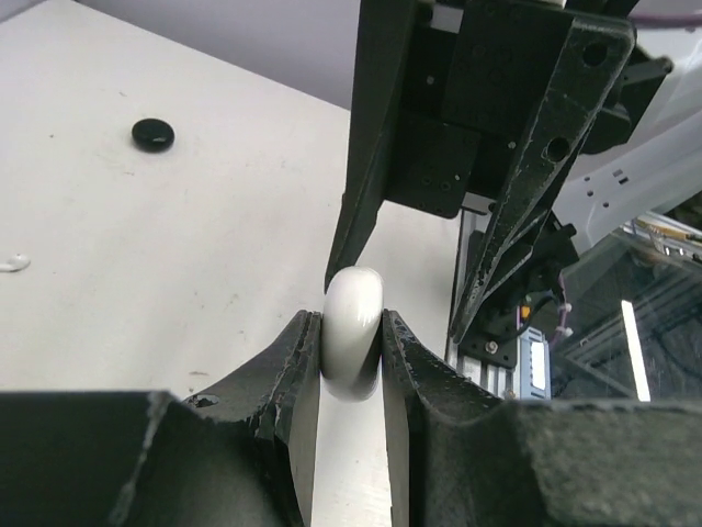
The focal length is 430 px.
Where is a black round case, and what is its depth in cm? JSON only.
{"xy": [153, 135], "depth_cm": 52.6}
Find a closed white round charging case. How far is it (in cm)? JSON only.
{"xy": [353, 329], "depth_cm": 13.6}
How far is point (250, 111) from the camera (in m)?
0.629
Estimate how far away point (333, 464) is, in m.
0.380
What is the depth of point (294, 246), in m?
0.508
